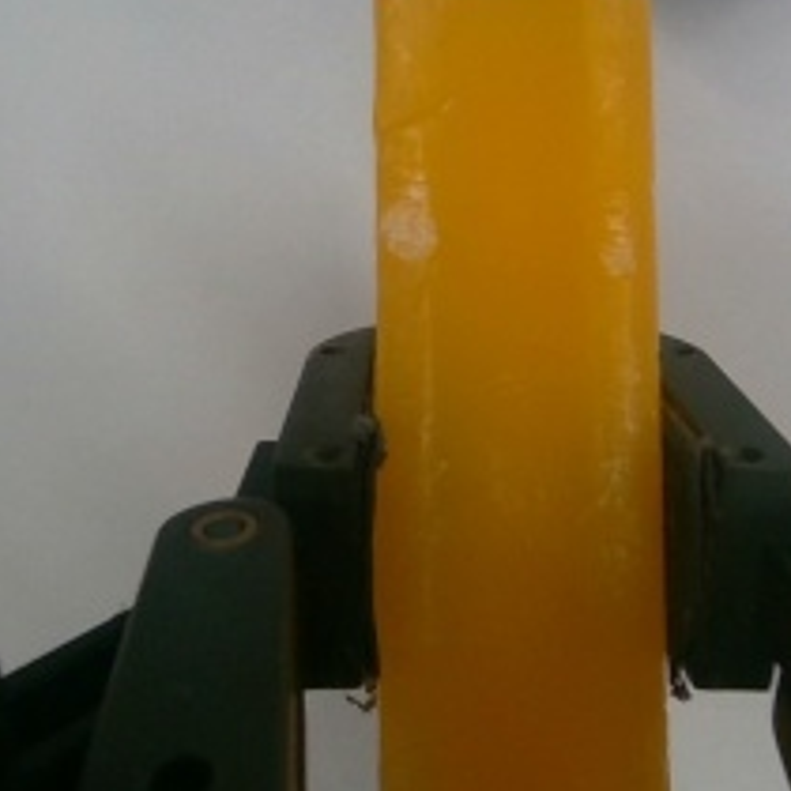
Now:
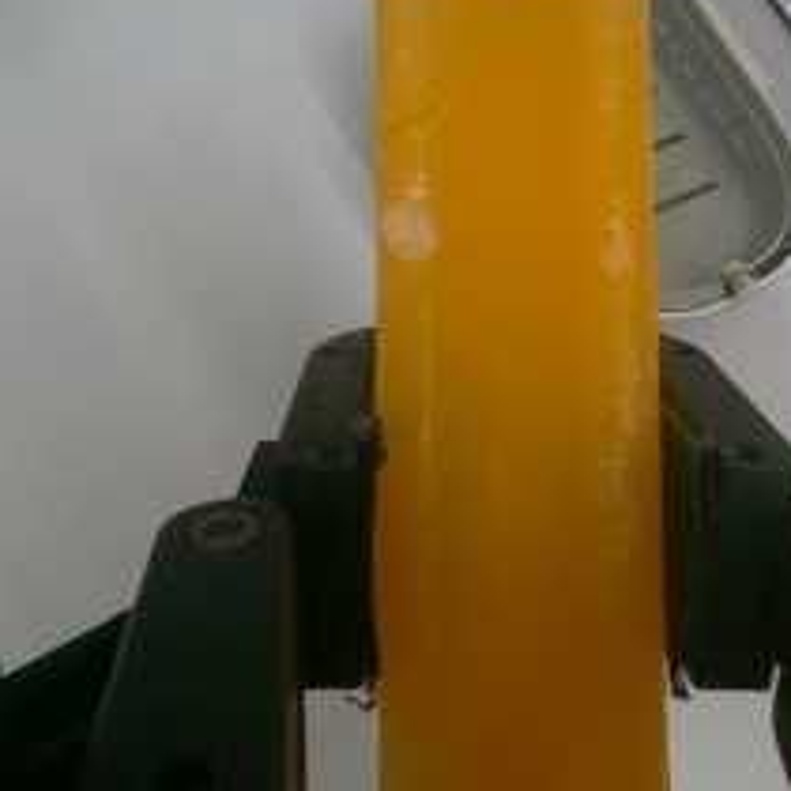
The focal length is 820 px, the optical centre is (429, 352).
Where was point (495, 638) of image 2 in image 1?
moved
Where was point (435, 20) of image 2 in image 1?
moved
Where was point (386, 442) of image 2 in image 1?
on the gripper
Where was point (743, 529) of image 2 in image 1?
on the gripper
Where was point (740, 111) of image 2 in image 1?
out of view
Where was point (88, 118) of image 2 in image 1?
out of view
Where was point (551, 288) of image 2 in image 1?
moved
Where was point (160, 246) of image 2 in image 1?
out of view
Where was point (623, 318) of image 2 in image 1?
moved
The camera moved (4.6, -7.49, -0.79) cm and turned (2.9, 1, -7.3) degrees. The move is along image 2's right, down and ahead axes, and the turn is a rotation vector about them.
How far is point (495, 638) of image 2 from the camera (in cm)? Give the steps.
Match in image 1: it moved, so can't triangulate
Depth by eye ≈ 8.2 cm
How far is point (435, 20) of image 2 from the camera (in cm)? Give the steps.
Match in image 1: it moved, so can't triangulate
Depth by eye ≈ 8.4 cm
